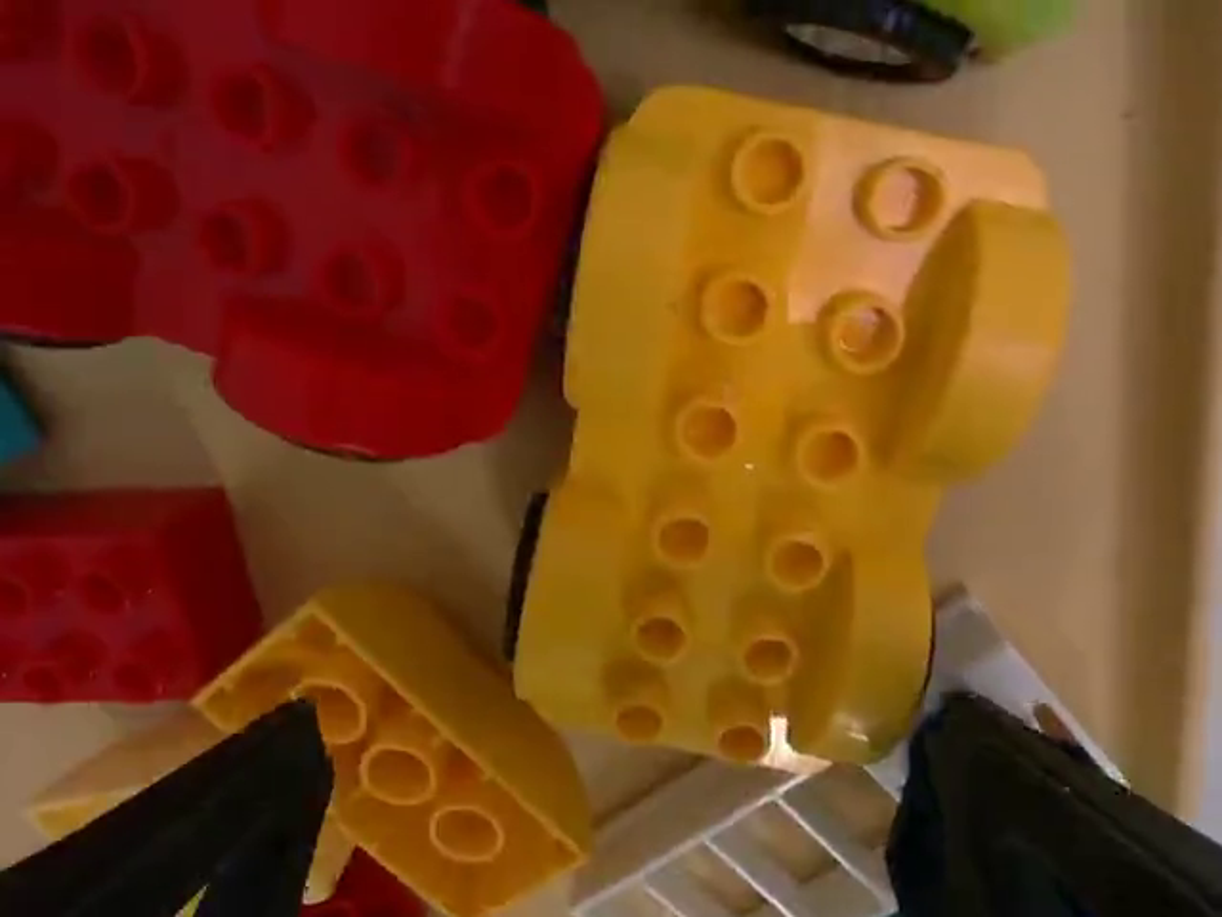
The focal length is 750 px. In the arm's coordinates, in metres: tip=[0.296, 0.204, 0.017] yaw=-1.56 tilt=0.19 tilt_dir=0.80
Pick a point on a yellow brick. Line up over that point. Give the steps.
Yellow brick: at (821, 300)
Going straight down, the gripper lands at: (642, 682)
Offset right in the image: about 0.022 m
Offset up in the image: about 0.053 m
Image right, in the arm's axes = (cos(yaw), sin(yaw)) = (cos(-1.56), sin(-1.56)) = (0.011, -1.000)
Image up, in the arm's axes = (-sin(yaw), cos(yaw)) = (1.000, 0.011)
Move = offset right * image right + offset up * image up = 0.022 * (0.011, -1.000) + 0.053 * (1.000, 0.011) = (0.053, -0.021) m
Goal = tip + move = (0.296, 0.204) + (0.053, -0.021) = (0.349, 0.183) m
Length of the move = sqrt(0.053^2 + (-0.021)^2) = 0.057 m
Already lined up (within 0.02 m)? 0.057 >= 0.02, so no
